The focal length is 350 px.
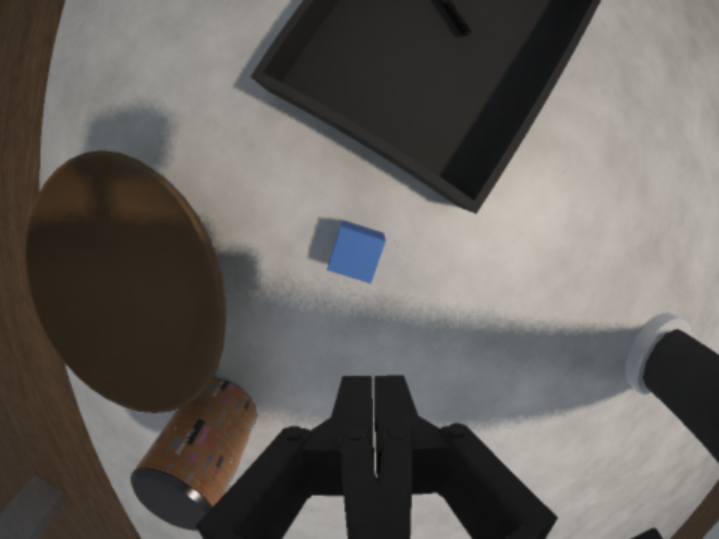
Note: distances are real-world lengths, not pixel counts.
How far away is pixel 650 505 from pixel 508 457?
427mm

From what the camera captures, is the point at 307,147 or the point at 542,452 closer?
the point at 307,147

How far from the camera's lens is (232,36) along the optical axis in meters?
0.20

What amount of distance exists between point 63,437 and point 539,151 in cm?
206.8

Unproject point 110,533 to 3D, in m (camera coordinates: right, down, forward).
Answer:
(-1.653, 1.753, 1.392)

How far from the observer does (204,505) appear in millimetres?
168

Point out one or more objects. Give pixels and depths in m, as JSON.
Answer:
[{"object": "bolt", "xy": [456, 17], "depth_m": 0.187}, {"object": "can", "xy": [195, 455], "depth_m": 0.189}, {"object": "block", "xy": [357, 252], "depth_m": 0.216}, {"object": "bowl", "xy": [126, 282], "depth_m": 0.252}, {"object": "tray", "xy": [427, 80], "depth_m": 0.210}]

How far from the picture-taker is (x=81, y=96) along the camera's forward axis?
8.35 inches

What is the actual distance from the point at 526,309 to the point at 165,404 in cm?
29.0

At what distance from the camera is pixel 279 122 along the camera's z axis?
222 millimetres

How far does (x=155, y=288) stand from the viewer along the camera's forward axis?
0.830ft

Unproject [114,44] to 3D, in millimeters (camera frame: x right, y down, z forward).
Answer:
(-210, -193, 200)

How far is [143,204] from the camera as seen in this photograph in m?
0.23

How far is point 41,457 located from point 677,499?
9.020 ft

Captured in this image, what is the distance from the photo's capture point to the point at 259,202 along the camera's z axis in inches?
9.36

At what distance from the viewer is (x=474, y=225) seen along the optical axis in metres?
0.24

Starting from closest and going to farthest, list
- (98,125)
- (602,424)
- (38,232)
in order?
(38,232)
(98,125)
(602,424)
